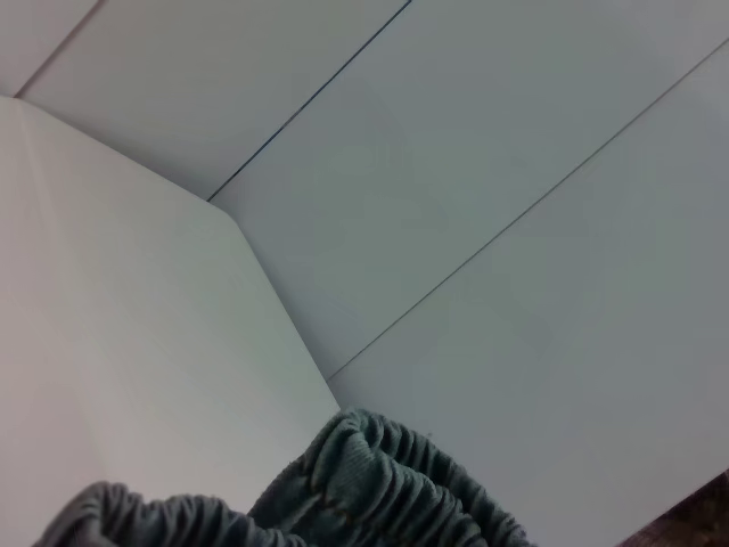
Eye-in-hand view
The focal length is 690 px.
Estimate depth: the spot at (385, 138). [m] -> 0.934 metres.
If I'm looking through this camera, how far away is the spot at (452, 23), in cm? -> 88.6 centimetres.
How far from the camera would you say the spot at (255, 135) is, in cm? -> 99.9 centimetres.
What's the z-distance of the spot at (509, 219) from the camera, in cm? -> 85.0 centimetres.
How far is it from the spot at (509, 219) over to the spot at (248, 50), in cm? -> 39.2 centimetres.
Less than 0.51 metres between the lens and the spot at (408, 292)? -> No.
